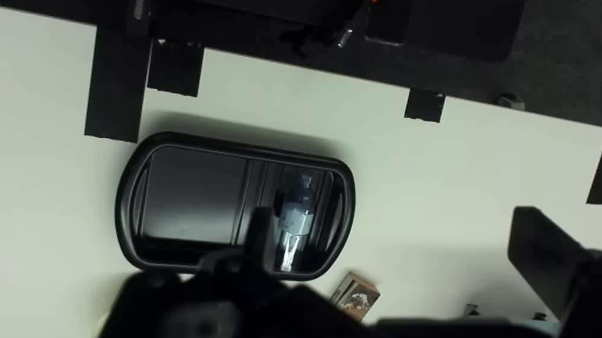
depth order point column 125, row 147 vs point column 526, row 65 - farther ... point column 526, row 65
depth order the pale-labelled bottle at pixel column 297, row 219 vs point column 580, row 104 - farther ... point column 580, row 104
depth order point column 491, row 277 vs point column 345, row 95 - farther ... point column 491, row 277
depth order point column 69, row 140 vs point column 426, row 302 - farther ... point column 426, row 302
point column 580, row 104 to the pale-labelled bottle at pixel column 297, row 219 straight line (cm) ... 128
